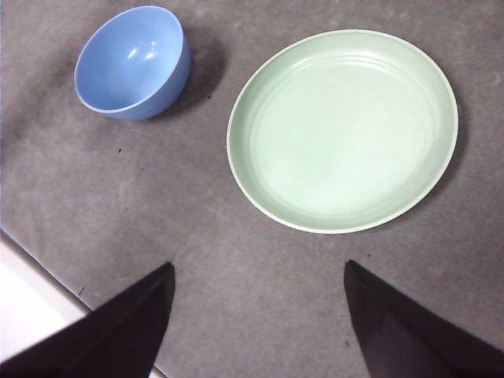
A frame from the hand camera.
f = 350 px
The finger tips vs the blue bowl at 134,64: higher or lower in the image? Lower.
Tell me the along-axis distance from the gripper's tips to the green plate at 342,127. About 23.3 cm.
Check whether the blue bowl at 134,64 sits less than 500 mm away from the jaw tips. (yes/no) Yes.
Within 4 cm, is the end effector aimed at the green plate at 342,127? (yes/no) No.
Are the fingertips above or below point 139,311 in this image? Above.
